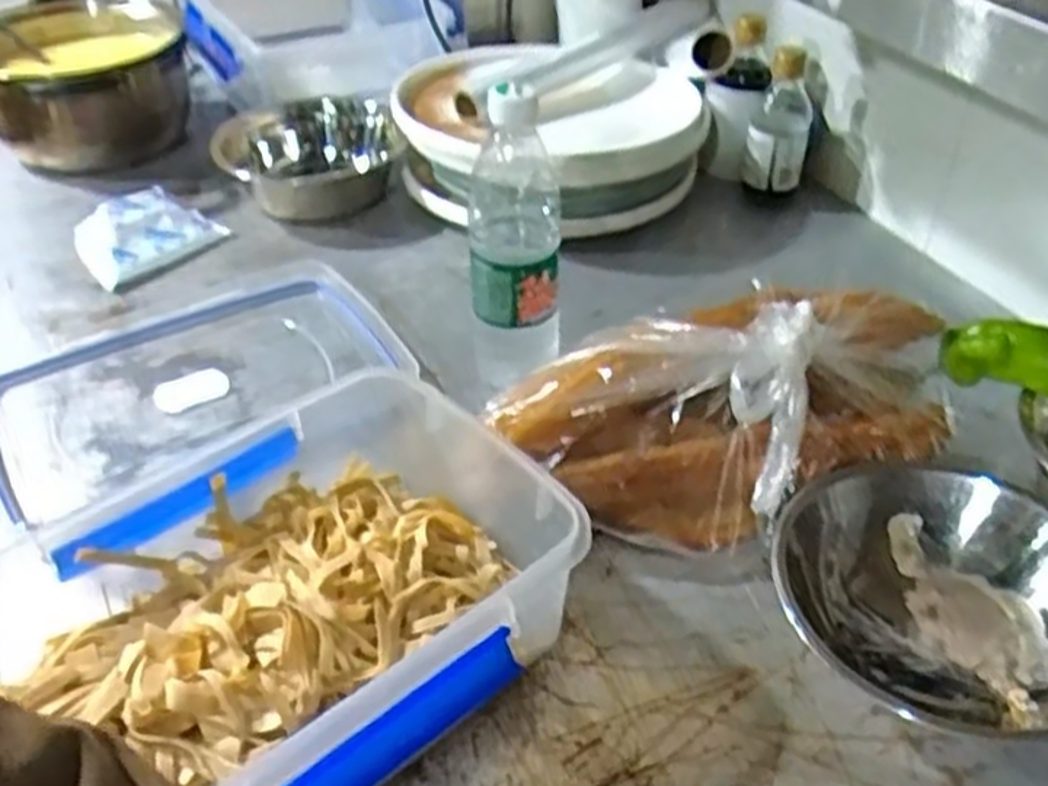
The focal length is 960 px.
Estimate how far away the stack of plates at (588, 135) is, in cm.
95.2
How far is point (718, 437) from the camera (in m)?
0.56
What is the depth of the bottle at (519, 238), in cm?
68.8
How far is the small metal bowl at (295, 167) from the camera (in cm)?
95.9
